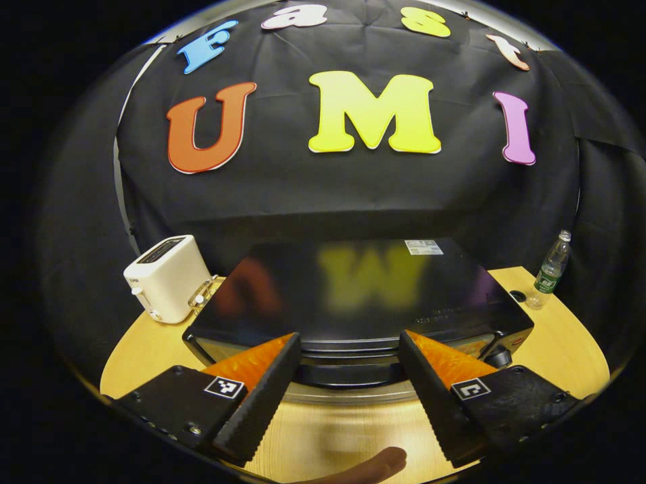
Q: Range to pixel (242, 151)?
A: ~454 millimeters
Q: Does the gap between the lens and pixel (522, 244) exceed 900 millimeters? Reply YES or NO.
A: NO
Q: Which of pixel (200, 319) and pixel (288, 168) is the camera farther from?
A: pixel (288, 168)
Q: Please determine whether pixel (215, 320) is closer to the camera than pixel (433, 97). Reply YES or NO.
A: YES
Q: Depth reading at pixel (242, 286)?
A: ~208 millimeters
